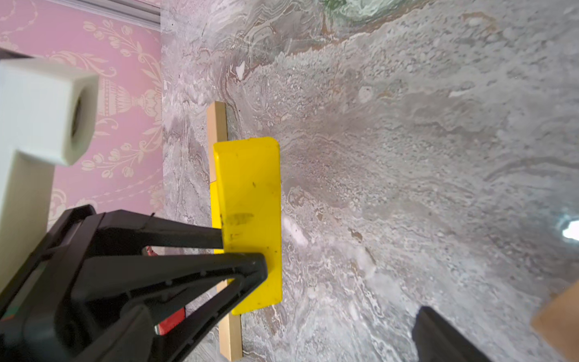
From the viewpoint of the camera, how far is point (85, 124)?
0.11 m

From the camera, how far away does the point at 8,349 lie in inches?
3.33

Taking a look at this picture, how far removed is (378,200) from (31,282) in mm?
166

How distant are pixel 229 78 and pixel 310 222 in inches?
7.93

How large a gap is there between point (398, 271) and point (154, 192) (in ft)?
2.04

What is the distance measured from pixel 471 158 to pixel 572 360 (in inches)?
2.78

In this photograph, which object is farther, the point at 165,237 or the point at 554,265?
the point at 165,237

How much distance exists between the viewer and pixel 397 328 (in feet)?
0.52

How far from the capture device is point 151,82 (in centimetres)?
65.3

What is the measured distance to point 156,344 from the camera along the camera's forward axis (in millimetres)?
132

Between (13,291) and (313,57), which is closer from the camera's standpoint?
(13,291)

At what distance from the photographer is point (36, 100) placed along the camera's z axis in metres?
0.08

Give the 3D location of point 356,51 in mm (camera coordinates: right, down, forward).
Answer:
(42, -77, 174)

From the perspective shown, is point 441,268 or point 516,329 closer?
point 516,329

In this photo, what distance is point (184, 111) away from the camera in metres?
0.47

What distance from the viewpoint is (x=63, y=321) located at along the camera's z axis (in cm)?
9.2

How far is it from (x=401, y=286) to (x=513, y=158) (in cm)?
7.9

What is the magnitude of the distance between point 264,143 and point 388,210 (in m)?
0.08

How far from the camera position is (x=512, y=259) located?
0.380 ft

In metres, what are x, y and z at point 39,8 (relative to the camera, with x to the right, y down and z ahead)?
(-0.522, -0.334, 0.532)

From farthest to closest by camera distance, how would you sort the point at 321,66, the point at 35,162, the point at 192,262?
the point at 321,66 → the point at 192,262 → the point at 35,162

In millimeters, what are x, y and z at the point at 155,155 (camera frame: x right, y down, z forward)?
(-326, -59, 648)

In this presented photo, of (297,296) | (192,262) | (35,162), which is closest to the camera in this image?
(35,162)
